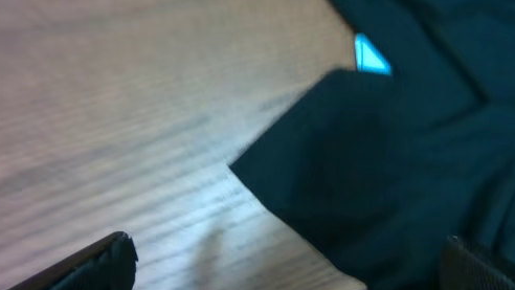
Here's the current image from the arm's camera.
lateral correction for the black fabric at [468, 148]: right
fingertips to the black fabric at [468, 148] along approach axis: 107 mm
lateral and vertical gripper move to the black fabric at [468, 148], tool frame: right by 108 mm, down by 24 mm
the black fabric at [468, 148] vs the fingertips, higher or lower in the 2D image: higher
